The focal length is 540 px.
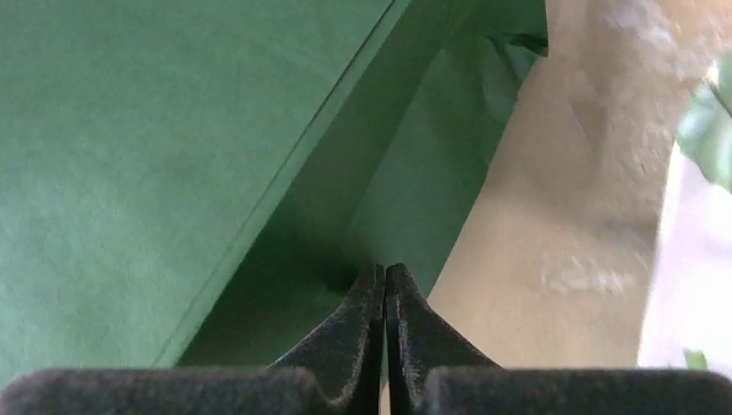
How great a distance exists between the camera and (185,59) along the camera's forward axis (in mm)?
130

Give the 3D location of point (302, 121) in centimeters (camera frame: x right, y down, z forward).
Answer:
(-1.4, -1.9, 12.0)

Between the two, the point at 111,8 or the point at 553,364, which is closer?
the point at 111,8

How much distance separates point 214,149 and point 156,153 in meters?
0.014

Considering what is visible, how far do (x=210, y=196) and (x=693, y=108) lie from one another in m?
0.140

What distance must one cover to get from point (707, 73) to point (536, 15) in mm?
53

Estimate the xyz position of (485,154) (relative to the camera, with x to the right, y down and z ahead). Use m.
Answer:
(0.043, -0.019, 0.192)

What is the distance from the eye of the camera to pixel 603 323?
0.181 meters

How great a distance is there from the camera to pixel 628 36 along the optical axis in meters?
0.165

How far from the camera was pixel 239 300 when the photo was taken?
0.116m

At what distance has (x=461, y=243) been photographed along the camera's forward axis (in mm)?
208

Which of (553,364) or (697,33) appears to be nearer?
(697,33)

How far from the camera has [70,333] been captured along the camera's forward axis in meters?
0.114

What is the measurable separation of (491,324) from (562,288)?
0.032 metres

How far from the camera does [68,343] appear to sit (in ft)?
0.371

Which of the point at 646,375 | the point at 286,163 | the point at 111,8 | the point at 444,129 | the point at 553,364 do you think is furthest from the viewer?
the point at 553,364

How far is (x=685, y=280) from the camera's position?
0.163 meters

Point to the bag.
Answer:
[101, 96]
